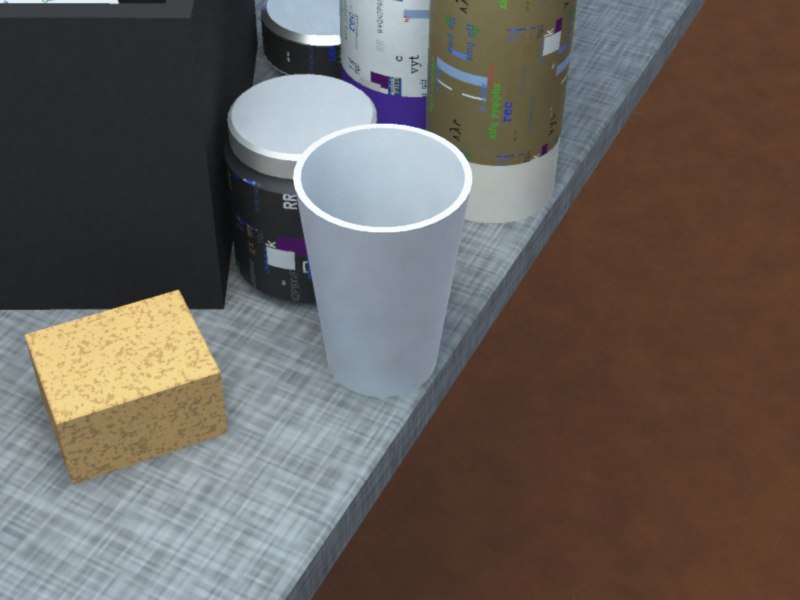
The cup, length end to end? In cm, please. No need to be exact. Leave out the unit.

13

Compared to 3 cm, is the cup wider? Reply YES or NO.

YES

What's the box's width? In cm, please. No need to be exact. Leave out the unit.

7

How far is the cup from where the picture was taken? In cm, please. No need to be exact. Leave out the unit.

52

